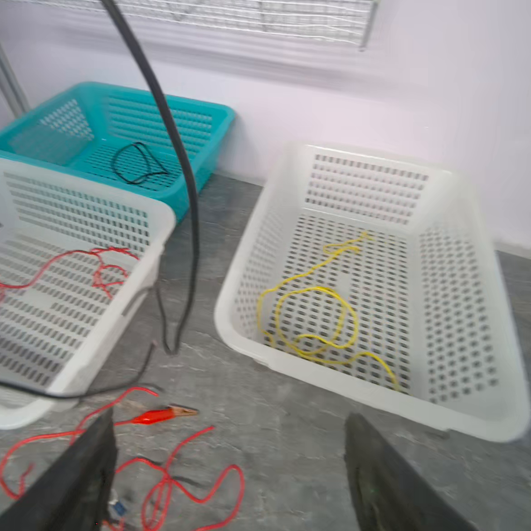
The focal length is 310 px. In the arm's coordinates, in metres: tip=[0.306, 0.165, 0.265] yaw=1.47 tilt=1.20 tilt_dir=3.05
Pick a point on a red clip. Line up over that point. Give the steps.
Red clip: at (162, 414)
Spot straight below the gripper: (230, 511)
Offset right in the image ≈ -0.072 m
Offset up in the image ≈ 0.076 m
Image right, in the arm's axes = (cos(yaw), sin(yaw)) = (cos(1.47), sin(1.47)) = (0.101, 0.995)
Image up, in the arm's axes = (-sin(yaw), cos(yaw)) = (-0.995, 0.101)
Move = offset right * image right + offset up * image up = -0.072 * (0.101, 0.995) + 0.076 * (-0.995, 0.101) = (-0.083, -0.064) m
Target = tip + move = (0.306, 0.165) + (-0.083, -0.064) = (0.223, 0.101) m
Distance to move = sqrt((-0.083)^2 + (-0.064)^2) = 0.105 m
Lined up before the move (within 0.02 m)? 0.105 >= 0.02, so no
